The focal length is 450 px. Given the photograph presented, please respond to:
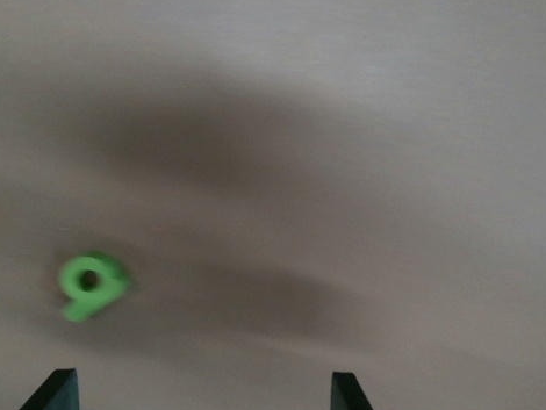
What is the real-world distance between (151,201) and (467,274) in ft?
0.47

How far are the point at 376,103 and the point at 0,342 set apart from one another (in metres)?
0.21

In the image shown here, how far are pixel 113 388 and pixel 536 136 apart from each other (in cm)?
22.3

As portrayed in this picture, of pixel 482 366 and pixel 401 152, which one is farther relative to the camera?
pixel 482 366

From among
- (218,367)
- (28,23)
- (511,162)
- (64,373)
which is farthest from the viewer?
(218,367)

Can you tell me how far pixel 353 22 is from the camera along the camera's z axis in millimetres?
176

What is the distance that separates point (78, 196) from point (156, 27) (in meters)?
0.08

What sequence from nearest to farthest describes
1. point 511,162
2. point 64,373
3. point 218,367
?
point 64,373, point 511,162, point 218,367

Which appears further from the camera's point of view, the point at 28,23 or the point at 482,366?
the point at 482,366

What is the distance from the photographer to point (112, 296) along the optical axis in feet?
0.64

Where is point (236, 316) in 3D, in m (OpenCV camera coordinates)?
(-0.017, 0.052, 0.207)

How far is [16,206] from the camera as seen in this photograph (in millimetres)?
190

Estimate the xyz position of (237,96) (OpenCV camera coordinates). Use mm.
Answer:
(-15, -43, 181)

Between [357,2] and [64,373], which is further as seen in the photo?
[357,2]

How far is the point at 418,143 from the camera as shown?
189 millimetres

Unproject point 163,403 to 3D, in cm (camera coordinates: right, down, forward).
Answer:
(-5.5, 10.0, 21.9)

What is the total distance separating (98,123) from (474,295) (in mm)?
181

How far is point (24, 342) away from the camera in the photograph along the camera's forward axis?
0.683 ft

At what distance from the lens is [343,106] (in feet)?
0.60

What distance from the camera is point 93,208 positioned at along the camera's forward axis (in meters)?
0.19

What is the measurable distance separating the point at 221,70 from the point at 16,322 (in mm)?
153

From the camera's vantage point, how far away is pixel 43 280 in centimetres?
20.0

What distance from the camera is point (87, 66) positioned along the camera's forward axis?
6.93 inches
